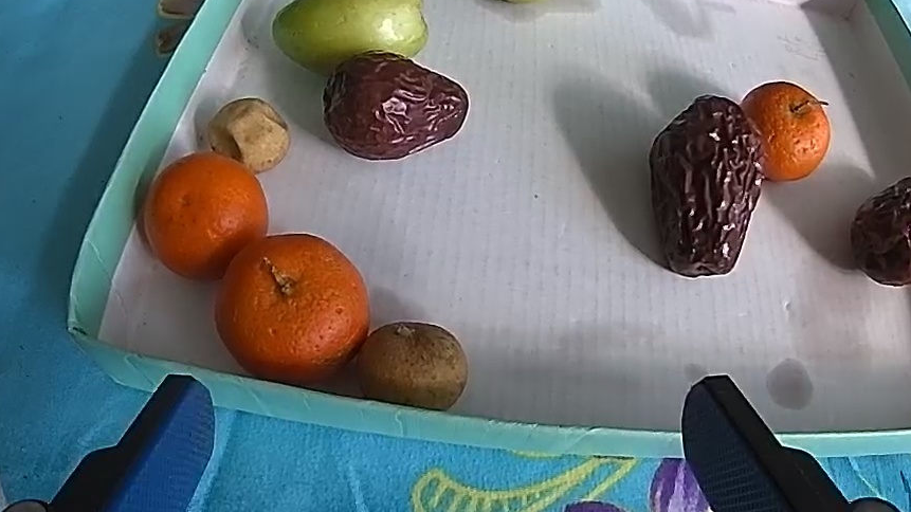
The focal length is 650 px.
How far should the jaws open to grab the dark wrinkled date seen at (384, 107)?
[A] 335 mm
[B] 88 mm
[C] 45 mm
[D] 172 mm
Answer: C
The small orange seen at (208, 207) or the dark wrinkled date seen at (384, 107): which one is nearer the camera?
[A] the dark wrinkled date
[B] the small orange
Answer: B
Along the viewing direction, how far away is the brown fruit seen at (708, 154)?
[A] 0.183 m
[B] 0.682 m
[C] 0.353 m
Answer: A
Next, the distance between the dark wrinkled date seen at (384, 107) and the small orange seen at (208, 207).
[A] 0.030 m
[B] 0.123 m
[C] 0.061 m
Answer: C
